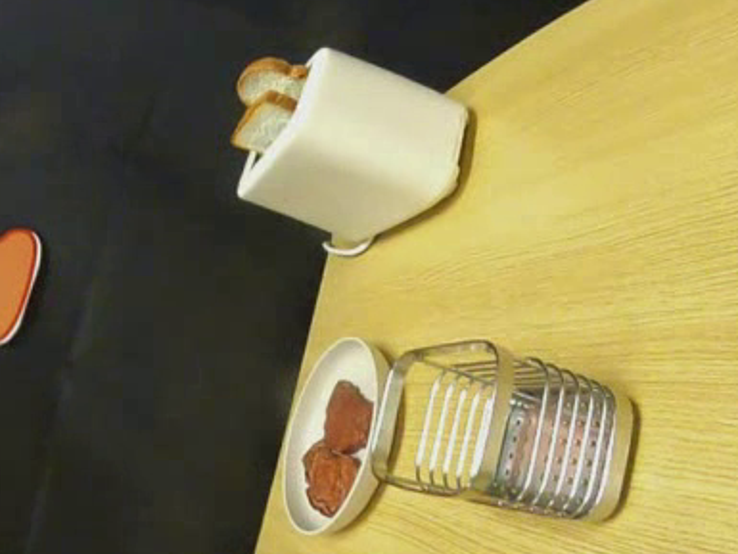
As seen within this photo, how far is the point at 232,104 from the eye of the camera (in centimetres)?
79.2

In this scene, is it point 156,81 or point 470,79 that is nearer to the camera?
point 470,79

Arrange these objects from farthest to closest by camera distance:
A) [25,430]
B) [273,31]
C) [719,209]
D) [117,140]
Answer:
[273,31], [117,140], [25,430], [719,209]

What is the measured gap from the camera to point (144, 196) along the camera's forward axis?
28.68 inches

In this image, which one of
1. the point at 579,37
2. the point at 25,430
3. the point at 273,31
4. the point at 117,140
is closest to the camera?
the point at 579,37

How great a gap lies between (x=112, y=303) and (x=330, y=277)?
0.882 feet

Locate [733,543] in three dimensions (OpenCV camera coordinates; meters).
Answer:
(0.158, 0.108, 0.200)

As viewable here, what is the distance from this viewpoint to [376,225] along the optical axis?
58.1cm

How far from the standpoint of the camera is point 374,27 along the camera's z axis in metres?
0.80

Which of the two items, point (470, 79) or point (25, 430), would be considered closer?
point (470, 79)

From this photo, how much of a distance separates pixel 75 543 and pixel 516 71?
744 millimetres

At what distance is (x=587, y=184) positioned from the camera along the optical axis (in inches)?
14.62

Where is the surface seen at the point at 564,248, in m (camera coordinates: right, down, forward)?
(0.123, -0.026, 0.376)

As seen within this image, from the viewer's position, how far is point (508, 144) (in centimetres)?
46.7

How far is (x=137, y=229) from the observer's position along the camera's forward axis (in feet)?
2.35

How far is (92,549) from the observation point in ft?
2.03

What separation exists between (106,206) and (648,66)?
0.62 m

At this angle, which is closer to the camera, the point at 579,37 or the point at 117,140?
the point at 579,37

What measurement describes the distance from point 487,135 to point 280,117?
0.548ft

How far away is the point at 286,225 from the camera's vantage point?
0.79 meters

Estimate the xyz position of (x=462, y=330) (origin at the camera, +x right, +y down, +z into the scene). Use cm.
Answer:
(7.0, 4.3, 45.4)

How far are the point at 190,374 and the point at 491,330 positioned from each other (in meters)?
0.43

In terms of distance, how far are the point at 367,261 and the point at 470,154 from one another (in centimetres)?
20.1
